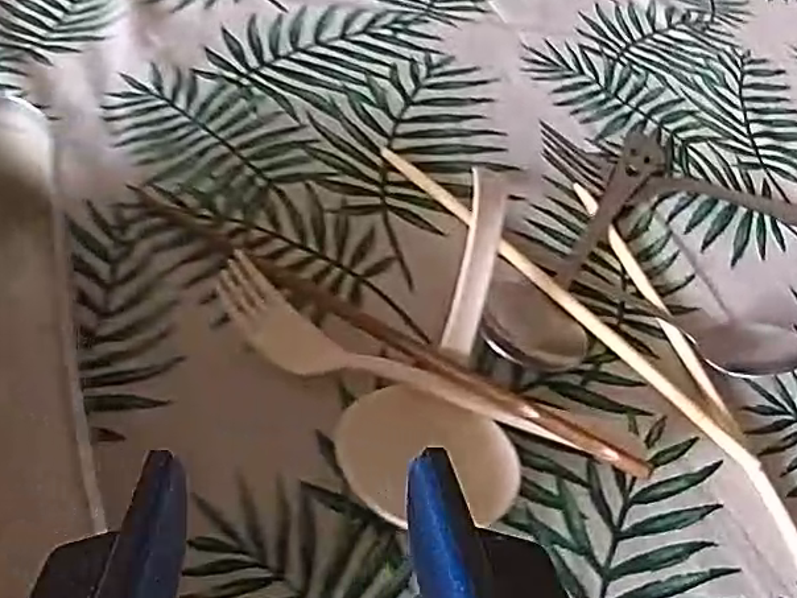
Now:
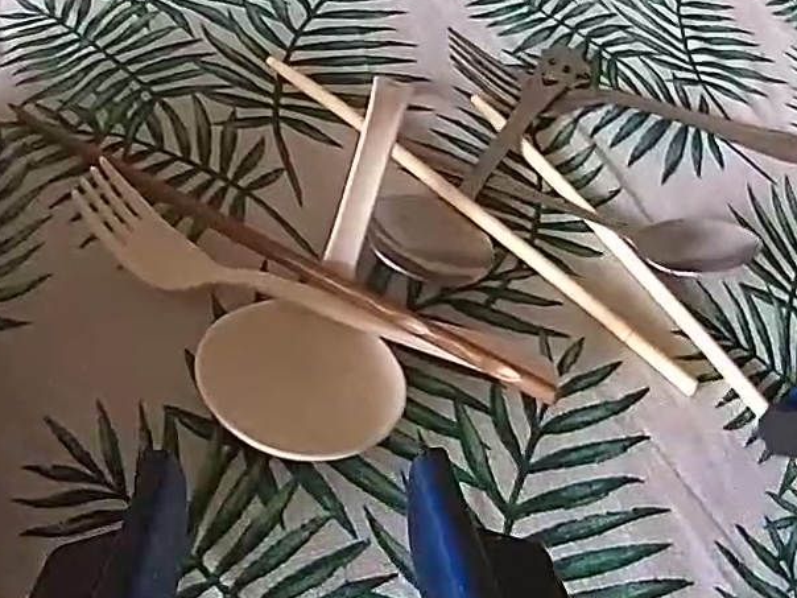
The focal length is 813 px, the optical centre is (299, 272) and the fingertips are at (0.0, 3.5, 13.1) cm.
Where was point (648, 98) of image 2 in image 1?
[716, 184]
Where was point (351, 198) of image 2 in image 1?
[465, 290]
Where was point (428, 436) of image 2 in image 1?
[534, 507]
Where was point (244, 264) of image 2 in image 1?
[365, 349]
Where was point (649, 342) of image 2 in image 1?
[717, 422]
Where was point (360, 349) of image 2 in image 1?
[478, 431]
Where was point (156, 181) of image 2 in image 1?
[278, 267]
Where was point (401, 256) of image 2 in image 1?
[510, 345]
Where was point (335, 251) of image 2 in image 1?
[452, 340]
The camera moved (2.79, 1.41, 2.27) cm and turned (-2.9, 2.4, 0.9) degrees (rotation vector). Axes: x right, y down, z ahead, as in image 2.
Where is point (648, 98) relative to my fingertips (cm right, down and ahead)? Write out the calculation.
Match in image 1: (716, 184)
Lens distortion: too large to triangulate
Depth by eye ≈ 31.3 cm
Right of the camera ≈ 14.6 cm
Down from the camera ≈ -7.3 cm
Offset = (right, down, depth) − fingertips = (14.6, -7.3, 31.3) − (0.0, 3.5, 13.1) = (14.6, -10.8, 18.2) cm
Is that point where the fingertips would close? no
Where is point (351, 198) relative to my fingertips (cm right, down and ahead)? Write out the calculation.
Match in image 1: (465, 290)
Lens distortion: small
Without the rotation = (465, 290) rotated by (2.9, -2.4, -0.9) degrees = (430, 247)
Disparity in x = 430 − 351 = 79 px
Pixels from centre = 430 − 299 = 131 px
Depth = (focal length × move right − pixels from centre × move ahead) / disparity = (813 × 2.79 − 131 × 2.27) / 79 = (2268.27 − 297.37) / 79 = 1970.9 / 79 = 24.9 cm
Right of the camera = (x − centre x) × depth / focal length = (351 − 299) × 24.9 / 813 = 1.6 cm
Down from the camera = (y − centre y) × depth / focal length = (198 − 272) × 24.9 / 813 = -2.3 cm
Offset = (right, down, depth) − fingertips = (1.6, -2.3, 24.9) − (0.0, 3.5, 13.1) = (1.6, -5.8, 11.8) cm
Is that point where the fingertips would close? no
